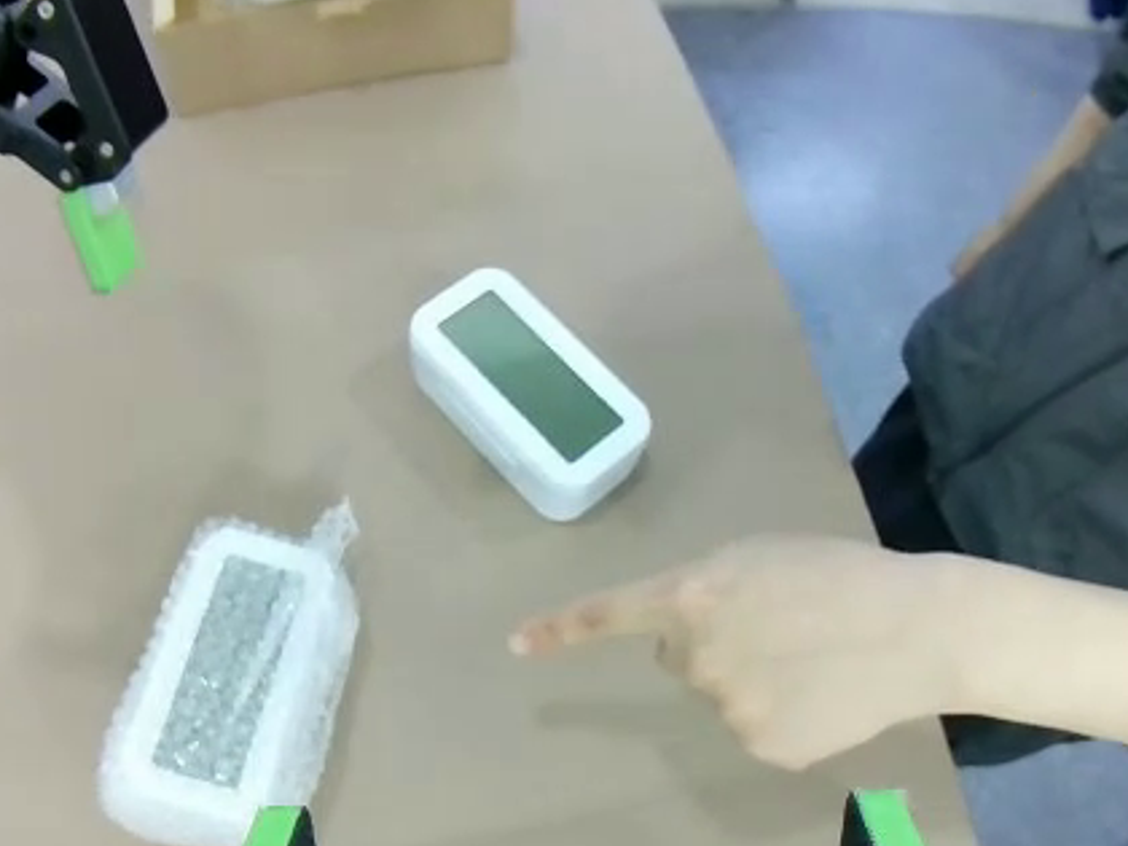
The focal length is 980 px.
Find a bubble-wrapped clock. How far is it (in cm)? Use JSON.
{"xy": [229, 688], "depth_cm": 42.1}
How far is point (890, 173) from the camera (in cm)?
187.0
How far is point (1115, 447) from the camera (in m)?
0.508
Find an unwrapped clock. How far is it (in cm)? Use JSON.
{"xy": [527, 396], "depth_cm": 50.6}
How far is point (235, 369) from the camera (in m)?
0.545
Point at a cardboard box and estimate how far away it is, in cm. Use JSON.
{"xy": [350, 41], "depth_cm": 58.7}
